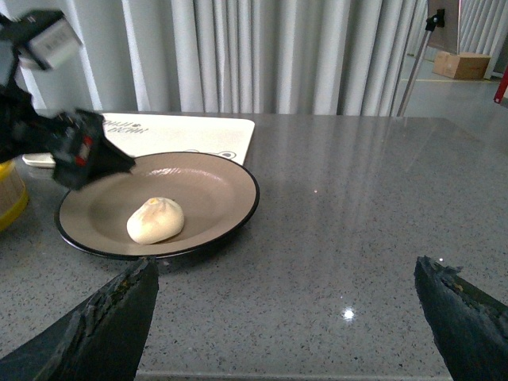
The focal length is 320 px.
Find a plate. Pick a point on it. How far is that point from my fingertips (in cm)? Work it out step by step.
Where the fingertips would meet: pixel (279, 265), depth ≈ 10.0 cm
Plate: pixel (216, 192), depth ≈ 41.3 cm
Ahead = object depth - fingertip depth = 41.3 - 10.0 = 31.3 cm
Right of the fingertips ≈ -5.7 cm
Down from the fingertips ≈ -2.5 cm
Distance = √(ahead² + right² + down²) = √(31.3² + (-5.7)² + (-2.5)²) = 31.9 cm
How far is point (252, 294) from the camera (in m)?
0.298
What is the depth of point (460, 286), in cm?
8.3
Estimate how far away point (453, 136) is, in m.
0.679
